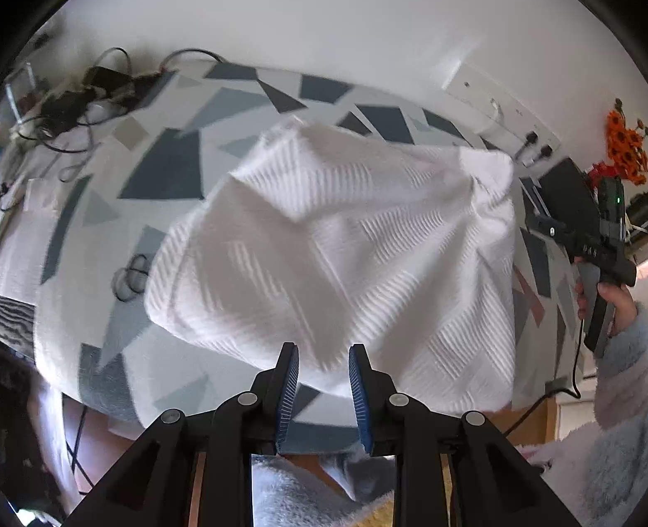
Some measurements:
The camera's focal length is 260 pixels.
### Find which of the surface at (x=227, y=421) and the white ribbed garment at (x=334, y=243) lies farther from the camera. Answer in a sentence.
In terms of distance to the camera, between the surface at (x=227, y=421) and the white ribbed garment at (x=334, y=243) the larger belongs to the white ribbed garment at (x=334, y=243).

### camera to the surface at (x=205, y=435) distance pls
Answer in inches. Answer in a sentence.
The distance from the camera to the surface at (x=205, y=435) is 2 inches.

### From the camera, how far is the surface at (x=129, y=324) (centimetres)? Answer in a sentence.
The range from the camera to the surface at (x=129, y=324) is 18 centimetres.

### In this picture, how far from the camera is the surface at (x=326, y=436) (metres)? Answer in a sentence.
The distance between the lens and the surface at (x=326, y=436) is 0.19 metres.

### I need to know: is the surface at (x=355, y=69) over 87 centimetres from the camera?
no

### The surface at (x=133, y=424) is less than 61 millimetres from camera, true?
no

